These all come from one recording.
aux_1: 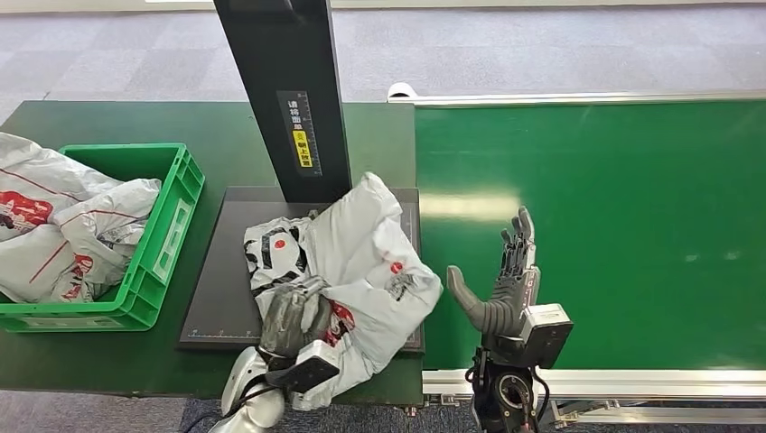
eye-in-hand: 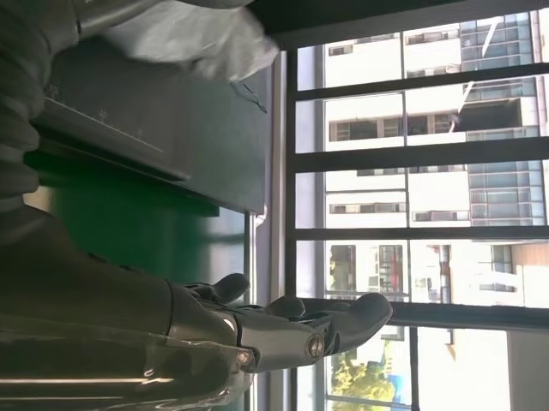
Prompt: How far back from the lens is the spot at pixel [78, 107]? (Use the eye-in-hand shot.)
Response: approximately 0.29 m

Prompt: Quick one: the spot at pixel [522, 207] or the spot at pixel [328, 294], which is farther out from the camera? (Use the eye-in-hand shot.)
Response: the spot at pixel [328, 294]

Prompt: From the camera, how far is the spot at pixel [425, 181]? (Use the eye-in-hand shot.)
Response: approximately 2.53 m

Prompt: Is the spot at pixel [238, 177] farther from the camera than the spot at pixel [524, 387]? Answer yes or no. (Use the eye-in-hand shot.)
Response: no

